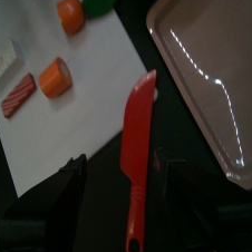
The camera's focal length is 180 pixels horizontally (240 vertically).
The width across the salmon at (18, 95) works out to 2.9 cm.
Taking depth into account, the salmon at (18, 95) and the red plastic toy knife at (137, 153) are 23.3 cm apart.
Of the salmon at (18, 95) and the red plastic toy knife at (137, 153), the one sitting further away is the salmon.
